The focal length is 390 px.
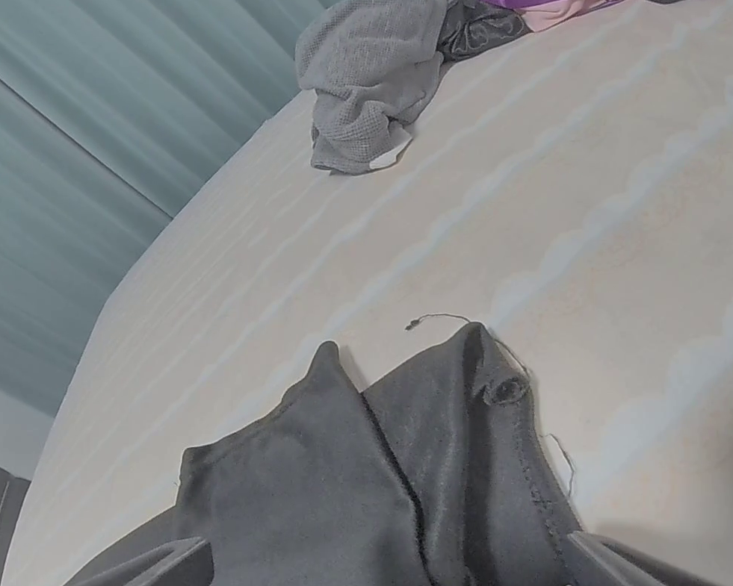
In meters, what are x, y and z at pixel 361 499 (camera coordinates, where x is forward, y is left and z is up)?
(0.131, 0.002, -0.076)

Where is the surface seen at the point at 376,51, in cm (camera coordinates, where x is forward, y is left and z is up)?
(35.3, -0.8, 23.6)

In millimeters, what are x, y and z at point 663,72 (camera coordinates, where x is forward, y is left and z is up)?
(187, -178, 142)

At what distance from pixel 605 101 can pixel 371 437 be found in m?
0.235

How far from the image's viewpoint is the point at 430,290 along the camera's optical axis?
200 millimetres

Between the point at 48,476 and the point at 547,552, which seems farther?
the point at 48,476

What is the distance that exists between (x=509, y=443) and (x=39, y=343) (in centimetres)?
239.6

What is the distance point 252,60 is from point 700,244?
154.1cm

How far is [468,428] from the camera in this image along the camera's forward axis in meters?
0.126

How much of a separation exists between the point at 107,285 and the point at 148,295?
119.4cm

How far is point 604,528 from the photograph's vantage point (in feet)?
0.289

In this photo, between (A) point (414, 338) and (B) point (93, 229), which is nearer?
(A) point (414, 338)

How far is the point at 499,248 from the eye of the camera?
18.6 centimetres

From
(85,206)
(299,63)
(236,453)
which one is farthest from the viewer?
(85,206)

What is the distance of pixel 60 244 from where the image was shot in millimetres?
1476

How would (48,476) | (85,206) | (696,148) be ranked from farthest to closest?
(85,206), (48,476), (696,148)

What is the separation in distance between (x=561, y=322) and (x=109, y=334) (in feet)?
3.322

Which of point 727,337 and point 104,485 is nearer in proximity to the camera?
point 727,337

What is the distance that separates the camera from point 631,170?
0.161 m

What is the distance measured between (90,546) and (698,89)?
1.991 feet

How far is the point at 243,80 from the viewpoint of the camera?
1.331 meters

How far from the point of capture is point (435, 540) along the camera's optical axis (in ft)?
0.336

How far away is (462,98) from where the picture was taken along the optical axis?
1.074 feet
